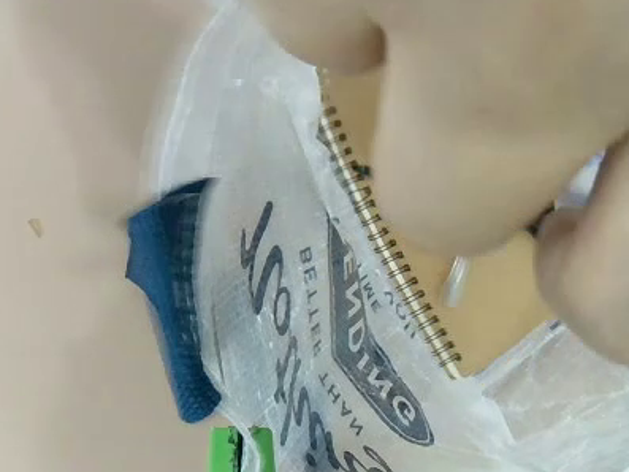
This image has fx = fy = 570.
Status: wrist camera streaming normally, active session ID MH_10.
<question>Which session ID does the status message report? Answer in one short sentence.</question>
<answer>The active session ID is MH_10.</answer>
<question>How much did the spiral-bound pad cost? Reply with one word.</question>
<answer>Unknown</answer>
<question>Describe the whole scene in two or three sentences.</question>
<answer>A translucent plastic bag with dark printed lettering lies on a pale surface, with a spiral-bound pad with a tan cover showing in its opening. A dark textured item sits by the left side of the bag. Blurry, pale finger-like shapes fill the upper right of the view.</answer>
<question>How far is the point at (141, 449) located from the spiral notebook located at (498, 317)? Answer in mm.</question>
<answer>270 mm</answer>
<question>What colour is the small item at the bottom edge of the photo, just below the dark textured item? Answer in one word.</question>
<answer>Green</answer>
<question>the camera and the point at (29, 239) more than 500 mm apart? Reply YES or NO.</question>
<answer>NO</answer>
